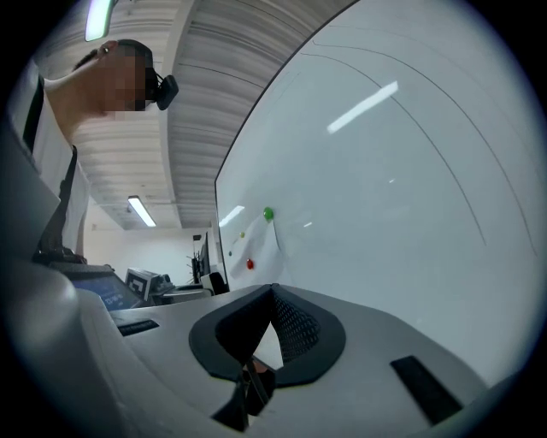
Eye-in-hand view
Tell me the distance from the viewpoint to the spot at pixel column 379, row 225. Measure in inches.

It's about 5.8 inches away.

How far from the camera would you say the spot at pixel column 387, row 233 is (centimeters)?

Maybe 13.8 centimeters.

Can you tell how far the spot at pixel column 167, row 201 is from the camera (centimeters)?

Close to 252.9 centimeters.

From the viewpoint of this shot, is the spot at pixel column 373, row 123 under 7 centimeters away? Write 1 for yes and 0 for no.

0

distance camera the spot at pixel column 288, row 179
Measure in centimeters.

29.1 centimeters.

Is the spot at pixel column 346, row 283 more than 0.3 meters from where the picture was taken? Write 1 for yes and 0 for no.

0

